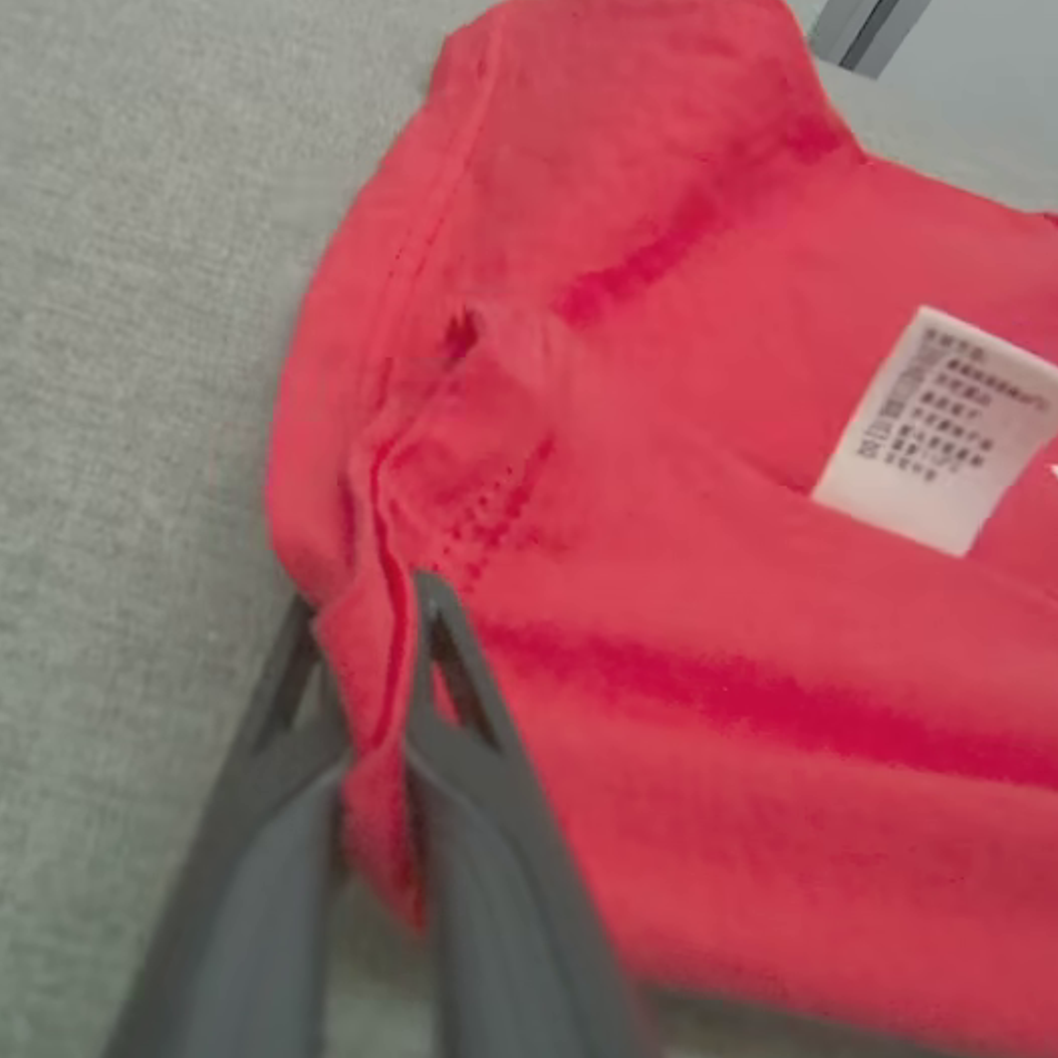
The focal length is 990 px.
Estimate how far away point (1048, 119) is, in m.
0.66
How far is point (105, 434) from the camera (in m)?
0.14
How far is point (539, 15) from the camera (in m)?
0.23
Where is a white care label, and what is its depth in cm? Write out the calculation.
Pixel: (968, 408)
Opposite edges: (906, 534), (1006, 342)
Span in pixels = √((1006 − 906)² + (534 − 342)²) = 216 px
Physical span ≈ 3.3 cm
Distance from the camera = focal length × physical span ÷ span in pixels = 990 × 3.3 ÷ 216 = 15.1 cm
